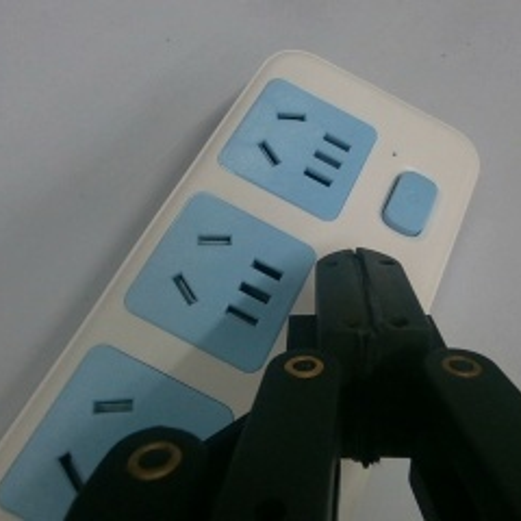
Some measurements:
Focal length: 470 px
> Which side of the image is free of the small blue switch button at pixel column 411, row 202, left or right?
left
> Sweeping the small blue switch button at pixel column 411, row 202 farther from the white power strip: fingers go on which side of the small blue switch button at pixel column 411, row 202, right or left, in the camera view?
left
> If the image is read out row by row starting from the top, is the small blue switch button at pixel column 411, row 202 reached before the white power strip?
yes
